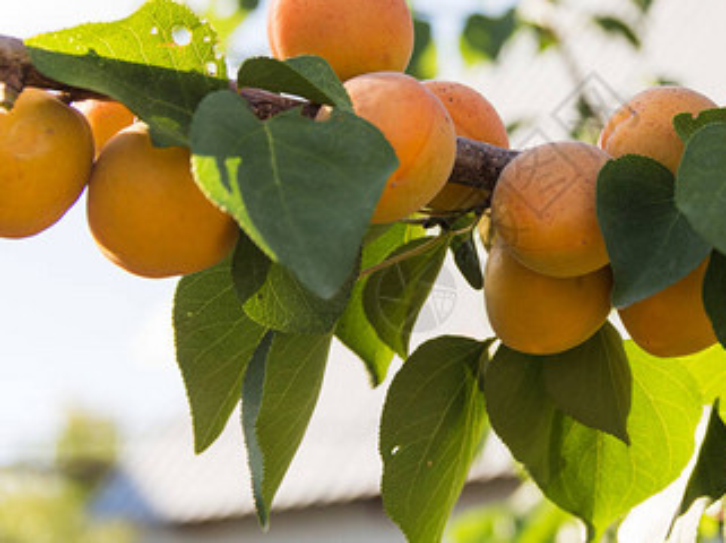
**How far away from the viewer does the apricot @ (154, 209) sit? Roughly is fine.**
50 centimetres from the camera.

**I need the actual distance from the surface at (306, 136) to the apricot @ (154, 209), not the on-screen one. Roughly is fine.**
Looks like 6 centimetres.

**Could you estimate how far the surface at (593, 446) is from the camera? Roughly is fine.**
65 centimetres, roughly.

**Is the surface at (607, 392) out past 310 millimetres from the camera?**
yes

